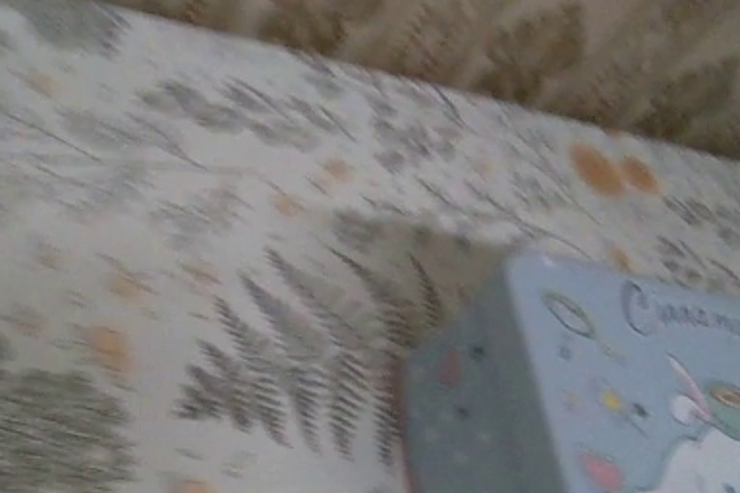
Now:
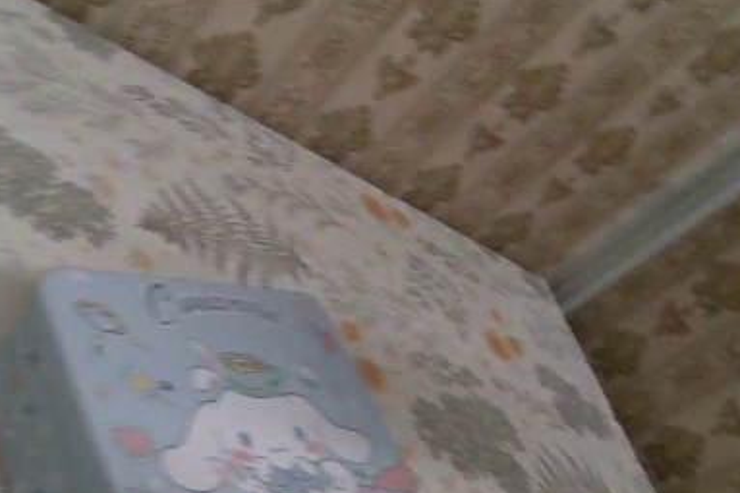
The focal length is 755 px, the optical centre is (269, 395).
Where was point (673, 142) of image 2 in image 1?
out of view
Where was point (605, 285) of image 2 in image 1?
out of view
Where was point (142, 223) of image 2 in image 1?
[185, 405]
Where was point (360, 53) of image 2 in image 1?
out of view
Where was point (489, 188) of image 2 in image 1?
out of view
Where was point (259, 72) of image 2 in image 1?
out of view
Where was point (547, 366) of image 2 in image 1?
out of view
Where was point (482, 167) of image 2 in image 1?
out of view
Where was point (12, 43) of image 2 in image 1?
out of view
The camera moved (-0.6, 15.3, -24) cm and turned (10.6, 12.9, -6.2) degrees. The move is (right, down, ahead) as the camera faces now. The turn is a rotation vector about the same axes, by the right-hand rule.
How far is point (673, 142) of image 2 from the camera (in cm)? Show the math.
In image 1: out of view, so can't triangulate
Depth by eye ≈ 83.3 cm
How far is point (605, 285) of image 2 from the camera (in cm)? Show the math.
In image 1: out of view, so can't triangulate
Depth by eye ≈ 96.5 cm
